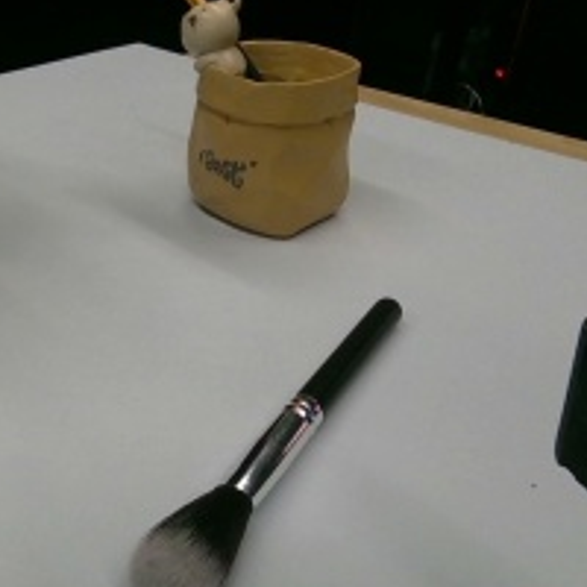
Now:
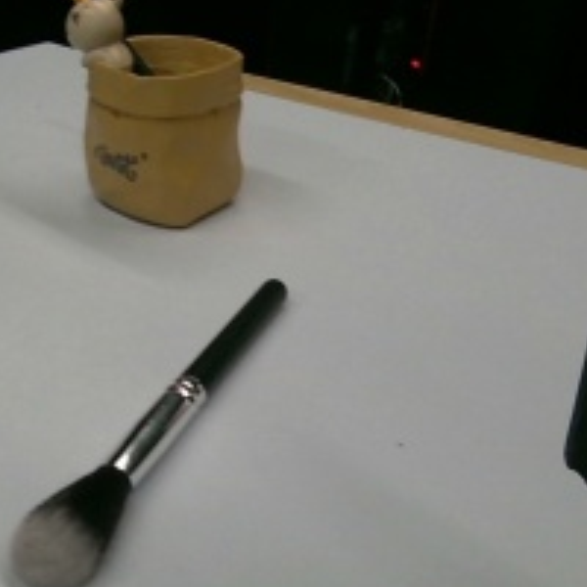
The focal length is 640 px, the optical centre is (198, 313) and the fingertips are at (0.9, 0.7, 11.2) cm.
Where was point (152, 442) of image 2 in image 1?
[271, 463]
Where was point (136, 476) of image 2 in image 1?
[257, 498]
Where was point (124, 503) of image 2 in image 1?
[246, 526]
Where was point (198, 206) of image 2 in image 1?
[303, 217]
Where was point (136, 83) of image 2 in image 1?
[251, 89]
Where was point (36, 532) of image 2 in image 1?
[159, 552]
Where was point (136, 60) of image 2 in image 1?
[249, 65]
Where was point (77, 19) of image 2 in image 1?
[194, 22]
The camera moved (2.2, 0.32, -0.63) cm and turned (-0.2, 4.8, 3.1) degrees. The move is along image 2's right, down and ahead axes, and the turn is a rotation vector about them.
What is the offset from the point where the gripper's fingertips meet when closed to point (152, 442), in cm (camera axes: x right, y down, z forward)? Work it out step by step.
Same point in image 1: (271, 463)
Lens distortion: small
Without the rotation = (271, 463) rotated by (0.2, -4.8, -3.1) degrees = (225, 457)
Disparity in x = 225 - 152 = 73 px
Pixels from centre = 225 - 198 = 27 px
Depth = (focal length * move right - pixels from centre * move ahead) / disparity = (640 * 2.2 - 27 * (-0.63)) / 73 = (1408 - (-17.01)) / 73 = 1425.01 / 73 = 19.5 cm
Right of the camera = (x - centre x) * depth / focal length = (152 - 198) * 19.5 / 640 = -1.4 cm
Down from the camera = (y - centre y) * depth / focal length = (442 - 313) * 19.5 / 640 = 3.9 cm
From the fingertips = (right, down, depth) - fingertips = (-1.4, 3.9, 19.5) - (0.9, 0.7, 11.2) = (-2.3, 3.2, 8.3) cm
If I closed now, would that point be between the fingertips? no
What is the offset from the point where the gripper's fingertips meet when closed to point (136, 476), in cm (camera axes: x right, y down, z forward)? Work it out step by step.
Same point in image 1: (257, 498)
Lens distortion: small
Without the rotation = (257, 498) rotated by (0.2, -4.8, -3.1) degrees = (213, 493)
Disparity in x = 213 - 136 = 77 px
Pixels from centre = 213 - 198 = 15 px
Depth = (focal length * move right - pixels from centre * move ahead) / disparity = (640 * 2.2 - 15 * (-0.63)) / 77 = (1408 - (-9.45)) / 77 = 1417.45 / 77 = 18.4 cm
Right of the camera = (x - centre x) * depth / focal length = (136 - 198) * 18.4 / 640 = -1.8 cm
Down from the camera = (y - centre y) * depth / focal length = (476 - 313) * 18.4 / 640 = 4.7 cm
From the fingertips = (right, down, depth) - fingertips = (-1.8, 4.7, 18.4) - (0.9, 0.7, 11.2) = (-2.7, 4.0, 7.2) cm
If I closed now, would that point be between the fingertips? no
